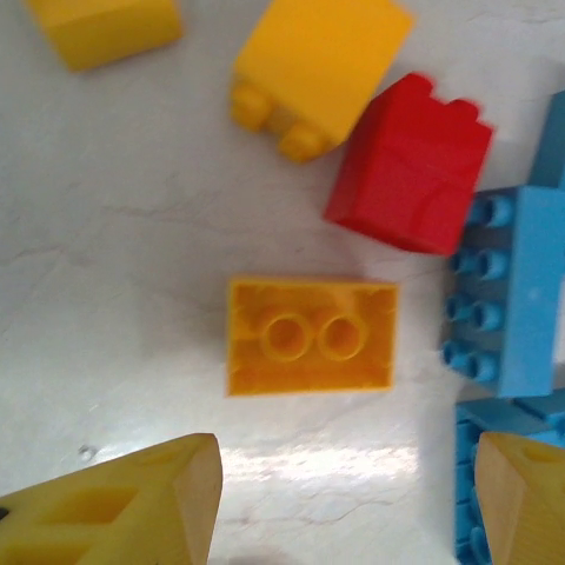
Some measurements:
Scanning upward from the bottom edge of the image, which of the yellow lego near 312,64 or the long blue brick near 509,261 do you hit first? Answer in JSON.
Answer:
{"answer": "the long blue brick"}
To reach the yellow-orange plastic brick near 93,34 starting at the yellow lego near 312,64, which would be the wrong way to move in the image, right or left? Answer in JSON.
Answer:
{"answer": "right"}
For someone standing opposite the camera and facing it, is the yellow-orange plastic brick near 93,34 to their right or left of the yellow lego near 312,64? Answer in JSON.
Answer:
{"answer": "right"}
